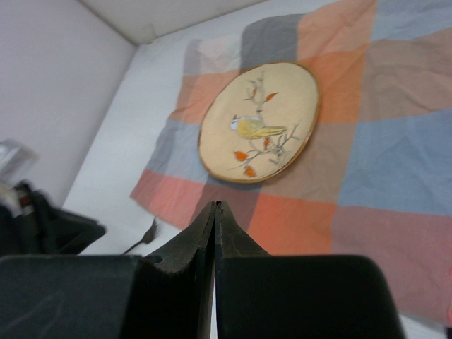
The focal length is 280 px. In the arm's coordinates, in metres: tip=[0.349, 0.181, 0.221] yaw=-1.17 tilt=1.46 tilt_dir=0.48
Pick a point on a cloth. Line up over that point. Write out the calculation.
Cloth: at (366, 191)
Spot straight below the gripper: (327, 269)
Gap right in the picture ~ 0.054 m
Gap up in the picture ~ 0.069 m
Picture right, in the arm's axes = (cos(yaw), sin(yaw)) = (cos(-1.17), sin(-1.17)) = (0.390, -0.921)
Picture up, in the arm's axes = (-sin(yaw), cos(yaw)) = (0.921, 0.390)
Move = gap right * picture right + gap up * picture up = 0.054 * (0.390, -0.921) + 0.069 * (0.921, 0.390) = (0.085, -0.023) m
Target = tip + move = (0.349, 0.181) + (0.085, -0.023) = (0.434, 0.158) m
Length of the move = sqrt(0.085**2 + (-0.023)**2) = 0.088 m
Lined up before the move (within 0.02 m)? 0.088 >= 0.02, so no
